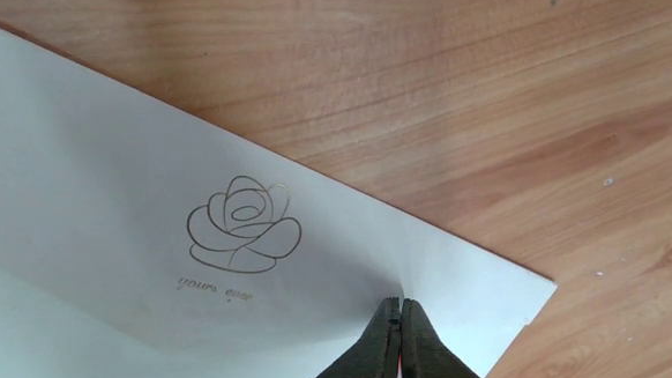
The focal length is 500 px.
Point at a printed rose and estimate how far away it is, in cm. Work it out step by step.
Position in the image: (243, 232)
Edges: (187, 224), (298, 224)
Apparent size = 298 − 187 = 111 px
True size ≈ 2.6 cm
Distance from the camera = focal length × true size / apparent size = 500 × 2.6 / 111 = 11.7 cm
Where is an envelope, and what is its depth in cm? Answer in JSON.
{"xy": [144, 264], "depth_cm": 11.6}
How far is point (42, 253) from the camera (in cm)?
10.6
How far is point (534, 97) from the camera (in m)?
0.136
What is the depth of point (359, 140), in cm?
12.2
